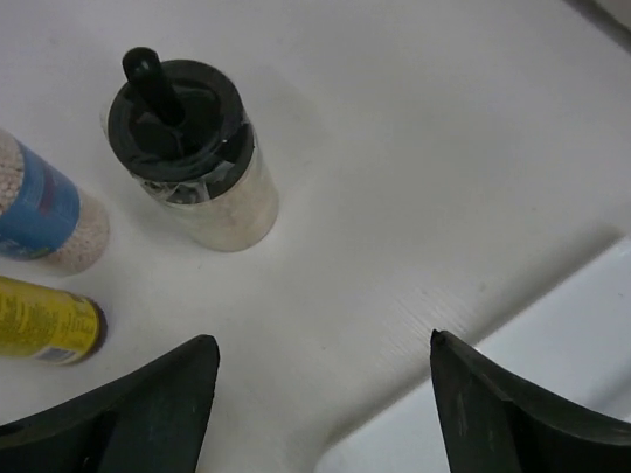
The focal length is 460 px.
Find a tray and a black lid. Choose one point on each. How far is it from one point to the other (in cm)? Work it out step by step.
Tray: pixel (616, 339), depth ≈ 28.7 cm
Black lid: pixel (178, 151), depth ≈ 19.8 cm
Difference across the image ≈ 26.0 cm
Depth difference = 28.7 - 19.8 = 8.9 cm
Total distance = √(difference across the image² + depth difference²) = √(26.0² + 8.9²) = 27.5 cm
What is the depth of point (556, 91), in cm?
32.8
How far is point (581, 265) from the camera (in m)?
0.300
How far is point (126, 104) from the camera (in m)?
0.203
